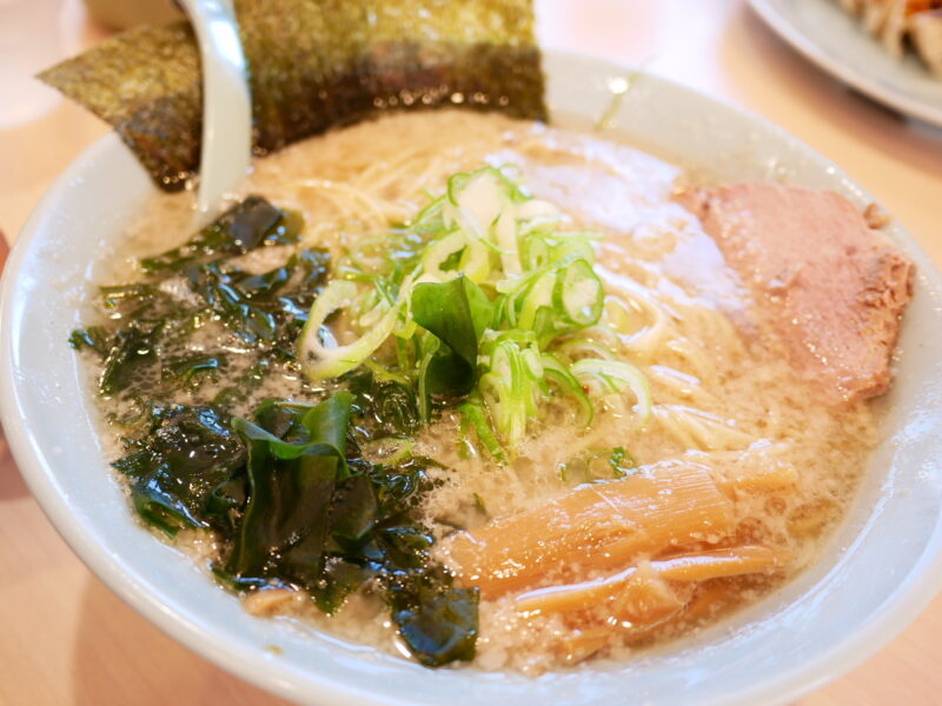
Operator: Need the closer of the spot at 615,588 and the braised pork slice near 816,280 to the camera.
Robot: The spot at 615,588
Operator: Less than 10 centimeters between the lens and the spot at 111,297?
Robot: No
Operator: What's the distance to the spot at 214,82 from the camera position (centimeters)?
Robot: 32.4 centimeters
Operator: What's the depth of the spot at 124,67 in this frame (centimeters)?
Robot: 32.0 centimeters
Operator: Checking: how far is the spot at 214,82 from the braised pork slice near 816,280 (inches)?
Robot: 6.7 inches
